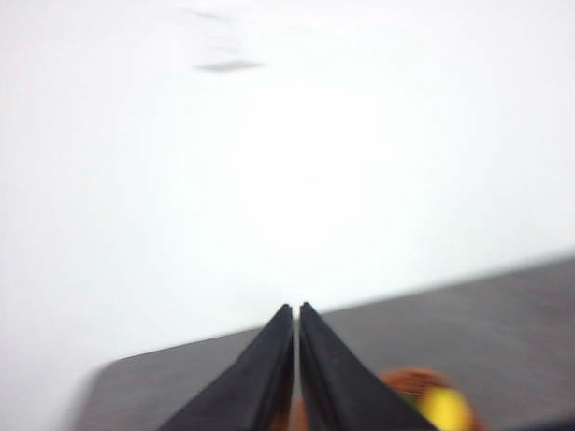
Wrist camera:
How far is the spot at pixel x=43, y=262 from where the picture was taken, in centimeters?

68.5 cm

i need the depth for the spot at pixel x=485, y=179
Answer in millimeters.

803 mm

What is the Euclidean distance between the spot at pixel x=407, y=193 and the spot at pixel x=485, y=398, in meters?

0.361 m

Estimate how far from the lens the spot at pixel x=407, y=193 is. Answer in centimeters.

77.9 cm

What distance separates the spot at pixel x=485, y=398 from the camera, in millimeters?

558 mm

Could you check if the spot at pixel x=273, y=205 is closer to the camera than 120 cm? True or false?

true

